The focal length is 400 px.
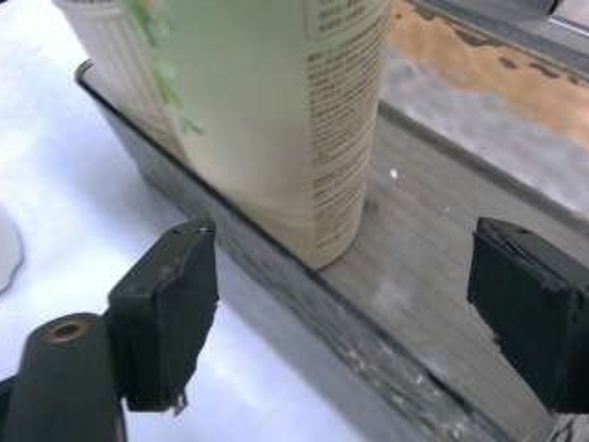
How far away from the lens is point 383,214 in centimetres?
22.7

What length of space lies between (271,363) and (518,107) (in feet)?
0.588

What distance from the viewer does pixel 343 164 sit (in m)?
0.142

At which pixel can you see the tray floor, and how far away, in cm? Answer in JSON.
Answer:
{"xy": [461, 249], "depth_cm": 21.2}

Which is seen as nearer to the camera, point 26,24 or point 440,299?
point 440,299

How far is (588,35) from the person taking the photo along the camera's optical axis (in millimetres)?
1248

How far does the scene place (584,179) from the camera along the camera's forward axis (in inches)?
7.91

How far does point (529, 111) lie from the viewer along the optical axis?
19.9cm

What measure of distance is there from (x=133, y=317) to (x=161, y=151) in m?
0.109

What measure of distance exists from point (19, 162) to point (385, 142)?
24.1cm

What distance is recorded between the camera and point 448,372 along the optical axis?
7.11 inches

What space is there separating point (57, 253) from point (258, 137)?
17.2 cm

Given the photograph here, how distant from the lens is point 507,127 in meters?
0.215

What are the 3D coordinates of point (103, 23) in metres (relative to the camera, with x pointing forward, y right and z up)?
(0.141, -0.066, 0.069)

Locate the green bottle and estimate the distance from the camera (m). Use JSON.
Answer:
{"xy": [288, 102], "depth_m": 0.110}

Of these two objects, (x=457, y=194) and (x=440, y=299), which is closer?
(x=440, y=299)

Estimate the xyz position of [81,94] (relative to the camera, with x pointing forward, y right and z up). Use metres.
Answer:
(0.302, -0.158, 0.094)

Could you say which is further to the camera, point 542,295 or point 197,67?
point 197,67

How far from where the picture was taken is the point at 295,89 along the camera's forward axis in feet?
0.350
